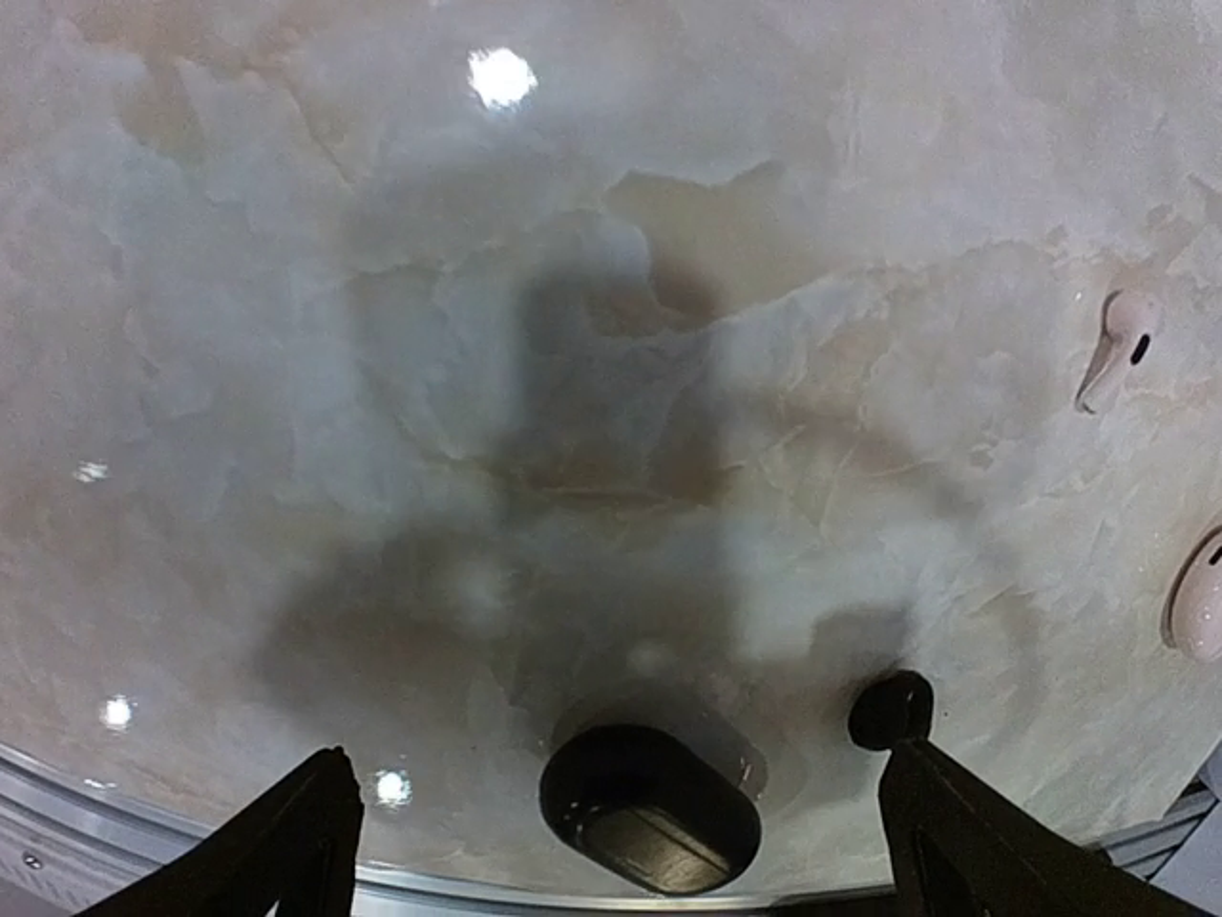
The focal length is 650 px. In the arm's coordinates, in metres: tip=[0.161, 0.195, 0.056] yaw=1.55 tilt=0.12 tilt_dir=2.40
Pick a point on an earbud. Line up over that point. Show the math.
Earbud: pixel (1131, 314)
Spot straight below the gripper: (601, 624)
Error right in the picture ≈ 0.134 m
Error up in the picture ≈ 0.069 m
Picture right, in the arm's axes = (cos(yaw), sin(yaw)) = (cos(1.55), sin(1.55)) = (0.021, 1.000)
Picture up, in the arm's axes = (-sin(yaw), cos(yaw)) = (-1.000, 0.021)
Move = error right × picture right + error up × picture up = 0.134 × (0.021, 1.000) + 0.069 × (-1.000, 0.021) = (-0.066, 0.135) m
Goal = tip + move = (0.161, 0.195) + (-0.066, 0.135) = (0.095, 0.330) m
Length of the move = √((-0.066)² + 0.135²) = 0.150 m
Lined up before the move (within 0.02 m)? 0.150 ≥ 0.02, so no
